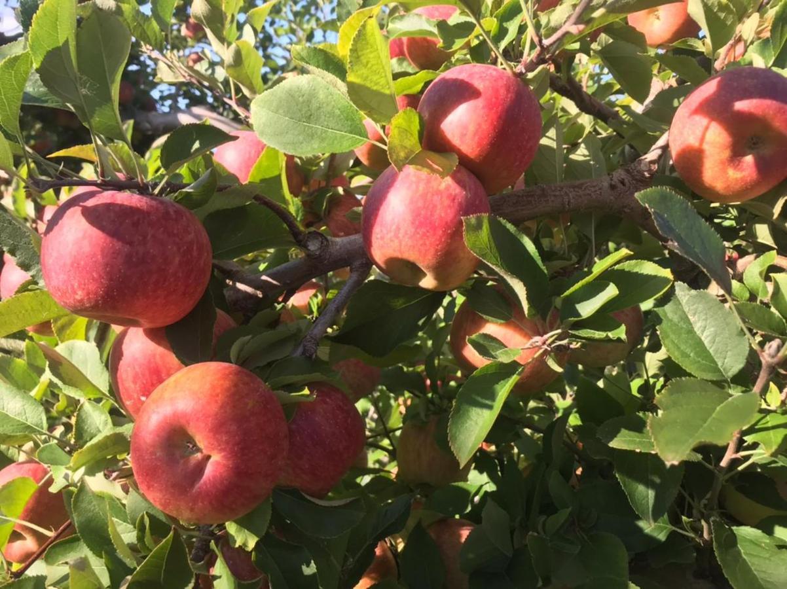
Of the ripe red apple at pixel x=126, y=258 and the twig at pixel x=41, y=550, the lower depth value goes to the ripe red apple.
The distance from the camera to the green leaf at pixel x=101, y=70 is 18.4 inches.
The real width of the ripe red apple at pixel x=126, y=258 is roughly 3.1 inches.
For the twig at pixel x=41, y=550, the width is 0.2 inches.
